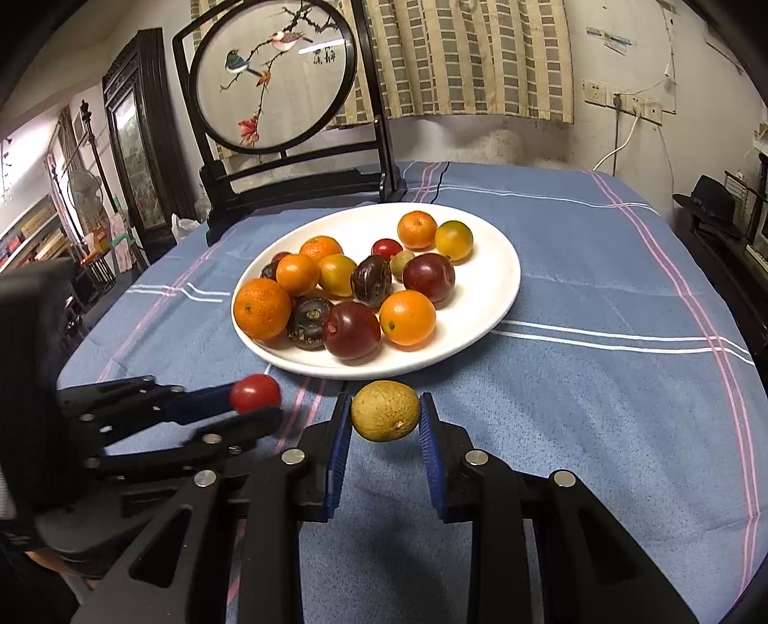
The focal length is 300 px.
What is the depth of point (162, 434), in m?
0.18
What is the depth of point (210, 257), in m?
0.41
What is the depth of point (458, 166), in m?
0.53
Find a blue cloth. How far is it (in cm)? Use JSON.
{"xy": [577, 384], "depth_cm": 16.7}
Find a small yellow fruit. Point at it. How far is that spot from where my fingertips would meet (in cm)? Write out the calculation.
Where the fingertips would meet: pixel (388, 408), depth ≈ 12.9 cm
Small yellow fruit: pixel (385, 408), depth ≈ 11.0 cm
Ahead = object depth − fingertip depth = 11.0 − 12.9 = -1.9 cm
Right of the fingertips ≈ -0.1 cm
Down from the fingertips ≈ -0.5 cm
Distance = √(ahead² + right² + down²) = √((-1.9)² + (-0.1)² + (-0.5)²) = 2.0 cm
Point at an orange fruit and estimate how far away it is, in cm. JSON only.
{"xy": [262, 304], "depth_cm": 18.9}
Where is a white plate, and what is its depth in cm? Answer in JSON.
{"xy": [486, 289], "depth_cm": 23.6}
